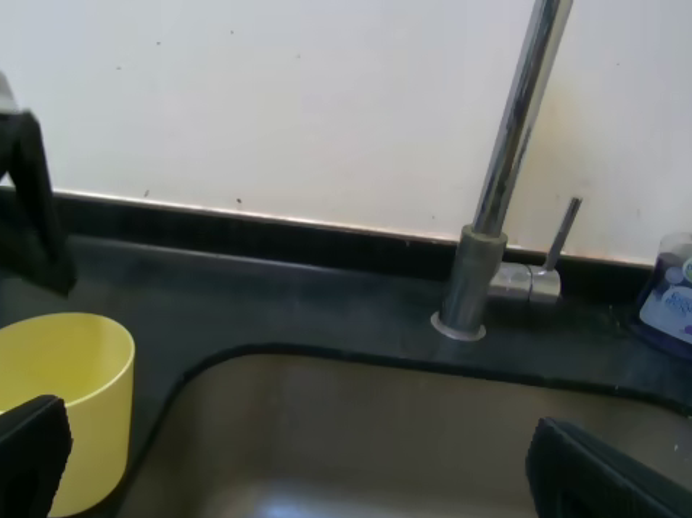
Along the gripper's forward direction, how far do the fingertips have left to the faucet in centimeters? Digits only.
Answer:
29
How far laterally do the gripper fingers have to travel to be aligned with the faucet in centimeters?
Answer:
right: 16
